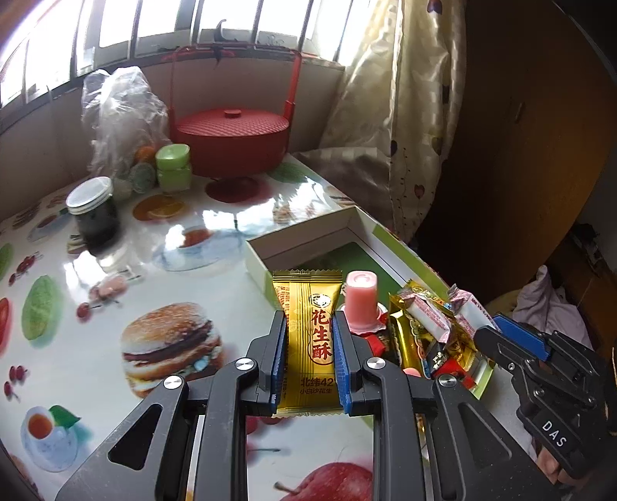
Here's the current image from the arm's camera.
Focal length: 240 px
Please report the distance between the lens and the box located at (309, 234). (in centimeters)
That's 26.0 cm.
Say the depth of pixel (476, 192). (in centimeters)
Maybe 66.6 cm.
In this picture, how far from the camera is the gold bar located at (311, 339) in centimeters?
About 10.5 cm from the camera.
Checking: how far is pixel (192, 101) from my camera right now in centimeters?
Maybe 37.9 cm.
Judging from the image, how far is pixel (476, 192) from the gold bar located at (311, 339) in centimeters?
I'd say 87.3 cm.
What's the distance to the desk located at (116, 269) from the camera position in centimeters?
The desk located at (116, 269) sits about 19.7 cm away.
Please estimate how far the box located at (309, 234) lies from the desk located at (116, 269). (in centimeters)
Around 22.3 cm, point to point.
Along the viewing direction, how far away is pixel (412, 159) in centimeters?
Roughly 55.1 cm from the viewpoint.
